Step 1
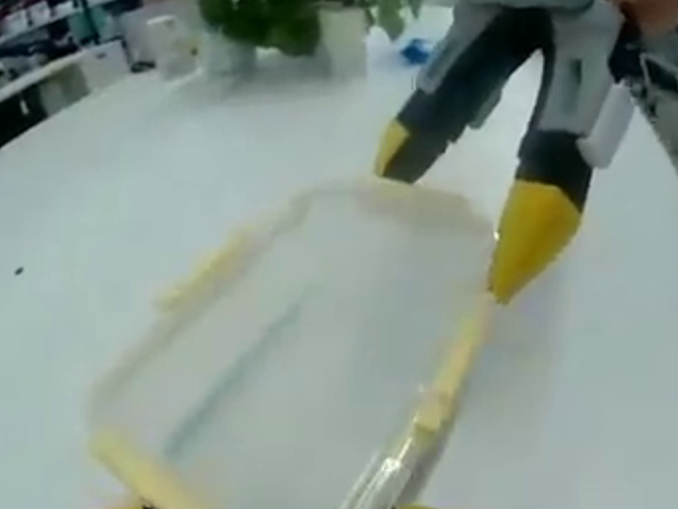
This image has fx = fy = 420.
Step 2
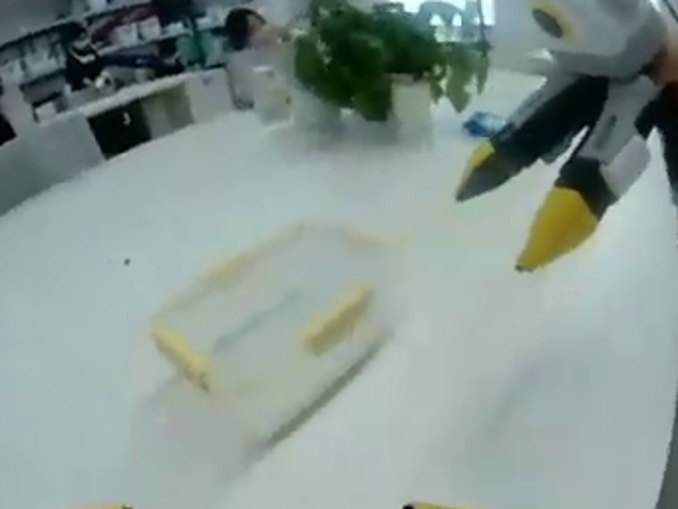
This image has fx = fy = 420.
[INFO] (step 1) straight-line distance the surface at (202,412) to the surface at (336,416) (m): 0.068
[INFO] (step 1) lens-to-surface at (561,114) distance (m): 0.137
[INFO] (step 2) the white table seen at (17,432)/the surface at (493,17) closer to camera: white table seen at (17,432)
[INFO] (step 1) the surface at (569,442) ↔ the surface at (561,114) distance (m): 0.148
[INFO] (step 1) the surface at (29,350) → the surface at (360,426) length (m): 0.232
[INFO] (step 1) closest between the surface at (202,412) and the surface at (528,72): surface at (202,412)
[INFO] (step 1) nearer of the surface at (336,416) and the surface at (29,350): surface at (336,416)
